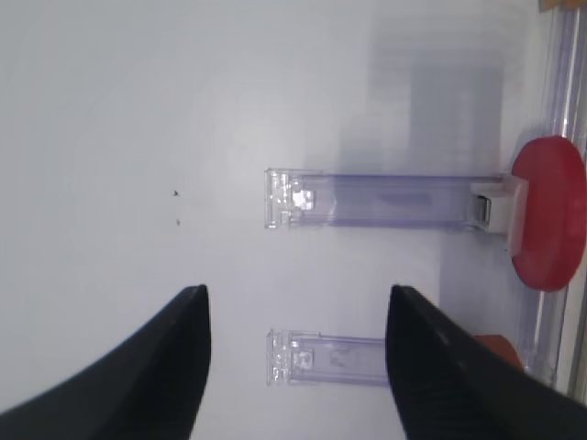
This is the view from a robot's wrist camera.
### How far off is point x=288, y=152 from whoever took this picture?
28.6 centimetres

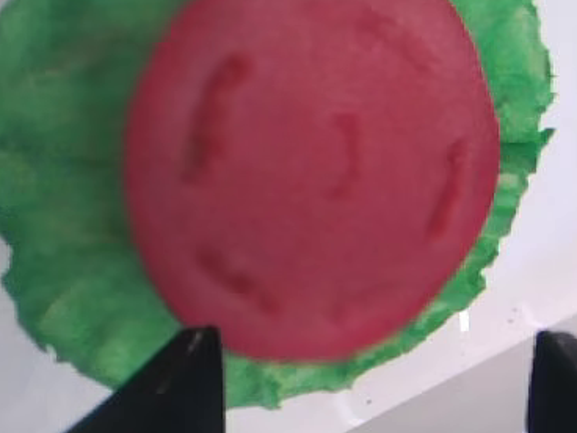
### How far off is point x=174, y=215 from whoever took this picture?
13.6 centimetres

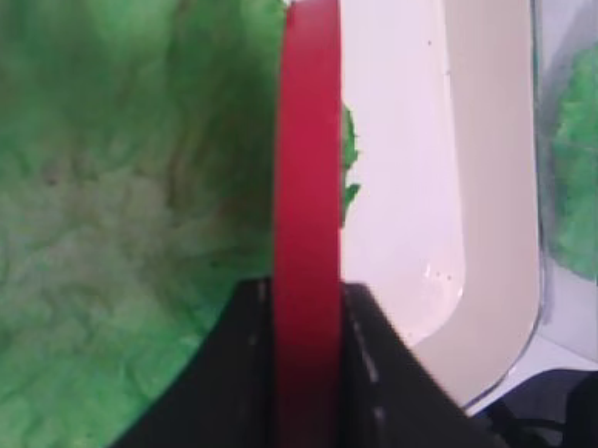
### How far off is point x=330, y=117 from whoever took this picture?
9.3 centimetres

